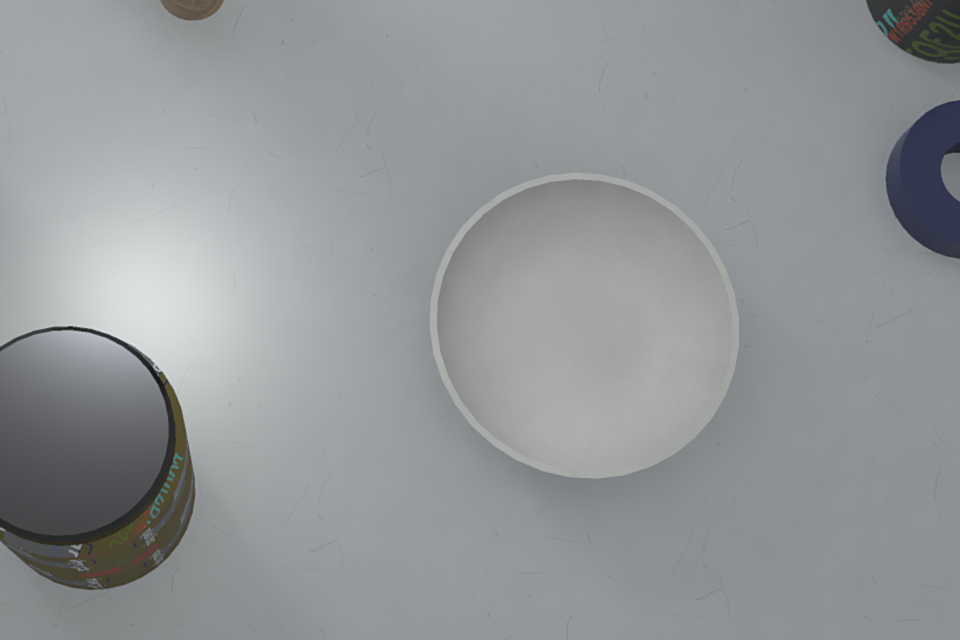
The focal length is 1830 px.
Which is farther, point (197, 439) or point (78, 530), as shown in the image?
point (197, 439)

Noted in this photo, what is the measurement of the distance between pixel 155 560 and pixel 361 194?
0.19 metres

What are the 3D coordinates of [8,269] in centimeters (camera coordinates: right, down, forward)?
(-20.3, -2.2, 78.5)

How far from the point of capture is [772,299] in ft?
2.70

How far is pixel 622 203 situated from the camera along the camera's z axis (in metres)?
0.80

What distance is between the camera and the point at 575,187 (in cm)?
79.8

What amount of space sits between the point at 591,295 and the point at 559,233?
0.03m

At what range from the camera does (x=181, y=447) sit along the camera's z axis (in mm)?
646

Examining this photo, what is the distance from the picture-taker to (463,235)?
78.2 centimetres

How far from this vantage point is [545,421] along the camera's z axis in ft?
2.60

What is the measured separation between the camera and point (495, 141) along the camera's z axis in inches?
32.50

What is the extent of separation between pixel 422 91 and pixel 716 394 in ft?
0.63

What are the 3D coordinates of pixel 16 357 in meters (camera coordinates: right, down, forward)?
(-0.159, 0.013, 0.627)

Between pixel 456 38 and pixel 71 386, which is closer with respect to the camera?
pixel 71 386

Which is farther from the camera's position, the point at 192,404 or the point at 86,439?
the point at 192,404

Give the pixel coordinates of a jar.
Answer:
(90,458)

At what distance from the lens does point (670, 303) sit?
0.81 meters

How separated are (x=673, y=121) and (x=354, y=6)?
0.509 feet
